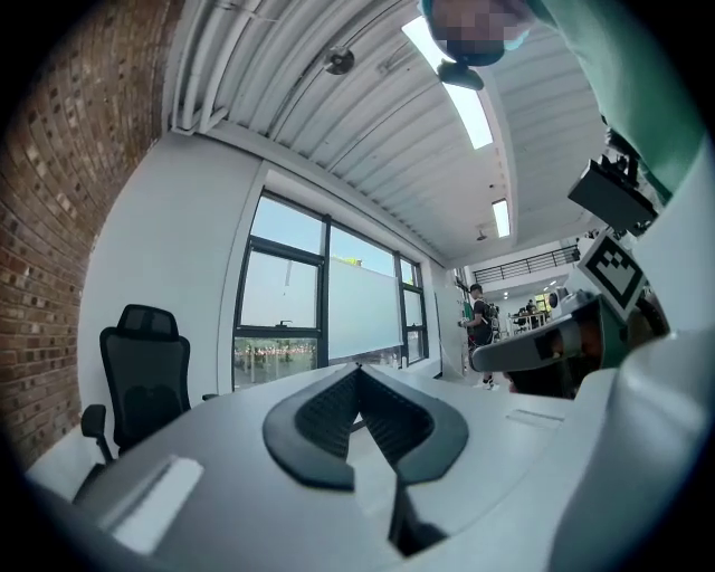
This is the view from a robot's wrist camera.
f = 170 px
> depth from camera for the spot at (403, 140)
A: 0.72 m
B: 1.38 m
B
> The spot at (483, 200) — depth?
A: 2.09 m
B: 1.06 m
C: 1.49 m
A
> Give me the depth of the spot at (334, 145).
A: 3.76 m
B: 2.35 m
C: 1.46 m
C
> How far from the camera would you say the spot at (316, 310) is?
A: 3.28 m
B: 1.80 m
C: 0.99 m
B
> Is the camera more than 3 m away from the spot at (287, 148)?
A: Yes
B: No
B
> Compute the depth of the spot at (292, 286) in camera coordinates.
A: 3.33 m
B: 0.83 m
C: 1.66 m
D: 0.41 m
C
